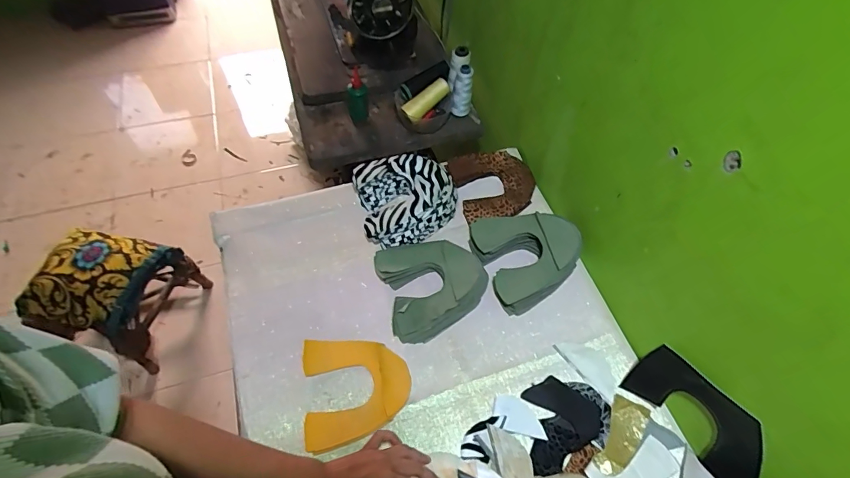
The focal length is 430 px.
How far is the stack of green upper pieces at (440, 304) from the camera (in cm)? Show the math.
Edges: (377, 274), (488, 275)
Real size ≈ 18.6 cm
Size in the image = √((488 - 377)² + (275 - 274)²) = 111 px
Depth = focal length · real size / size in the image = 430 · 18.6 / 111 = 72.1 cm
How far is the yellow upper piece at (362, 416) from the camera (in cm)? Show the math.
Edges: (324, 340), (324, 452)
Real size ≈ 16.6 cm
Size in the image = 452 - 340 = 112 px
Depth = focal length · real size / size in the image = 430 · 16.6 / 112 = 63.7 cm
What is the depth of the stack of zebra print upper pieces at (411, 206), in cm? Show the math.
Edges: (363, 208), (455, 185)
Real size ≈ 17.3 cm
Size in the image = √((455 - 363)² + (208 - 185)²) = 95 px
Depth = focal length · real size / size in the image = 430 · 17.3 / 95 = 78.3 cm
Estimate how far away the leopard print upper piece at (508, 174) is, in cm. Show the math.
Edges: (455, 186), (531, 172)
Real size ≈ 15.0 cm
Size in the image = √((531 - 455)² + (186 - 172)²) = 77 px
Depth = focal length · real size / size in the image = 430 · 15.0 / 77 = 83.8 cm
